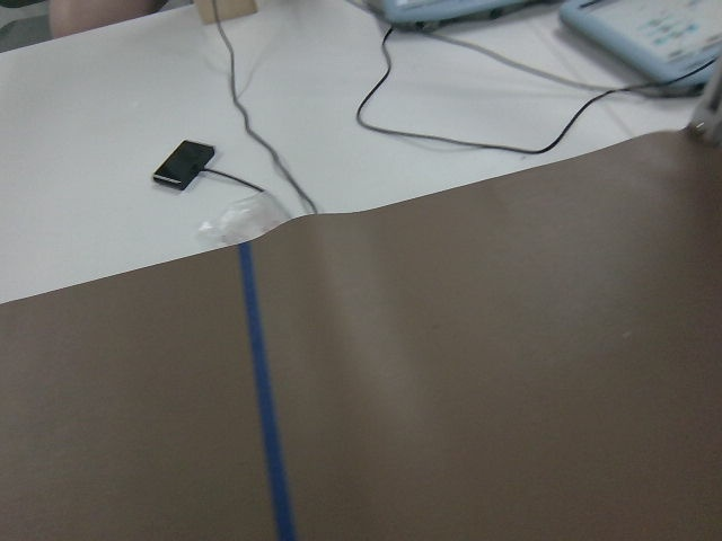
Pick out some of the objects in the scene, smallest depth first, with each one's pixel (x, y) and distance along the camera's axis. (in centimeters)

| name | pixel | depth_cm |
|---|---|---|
| brown mat | [535, 354] | 33.2 |
| clear plastic bag | [245, 220] | 51.6 |
| light blue electronic device | [662, 40] | 58.4 |
| small black box | [190, 158] | 58.5 |
| gray cable | [525, 68] | 62.7 |

